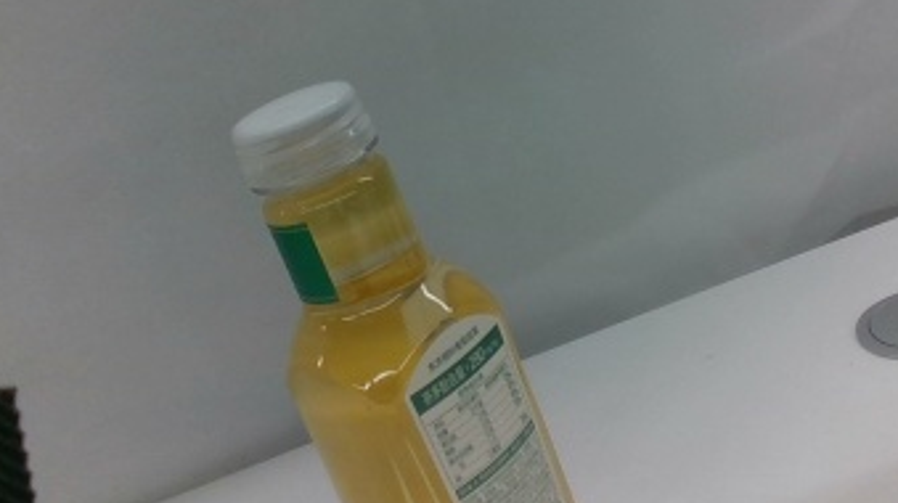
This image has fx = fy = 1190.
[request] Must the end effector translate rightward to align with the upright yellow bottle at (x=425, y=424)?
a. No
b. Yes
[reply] a
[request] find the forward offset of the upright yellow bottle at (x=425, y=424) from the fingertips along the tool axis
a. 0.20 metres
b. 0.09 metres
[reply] a
